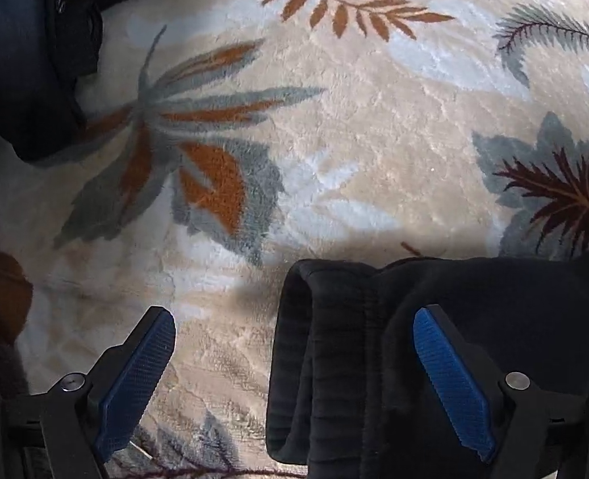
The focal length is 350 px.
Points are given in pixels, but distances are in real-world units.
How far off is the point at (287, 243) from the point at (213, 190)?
Approx. 47 mm.
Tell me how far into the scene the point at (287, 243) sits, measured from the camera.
Approx. 175 mm.
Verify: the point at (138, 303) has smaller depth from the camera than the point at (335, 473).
No.
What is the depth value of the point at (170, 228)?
Approx. 173 mm.
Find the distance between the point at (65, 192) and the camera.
Approx. 174 mm.
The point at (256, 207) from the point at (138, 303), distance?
Approx. 78 mm.
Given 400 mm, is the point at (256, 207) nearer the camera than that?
Yes.
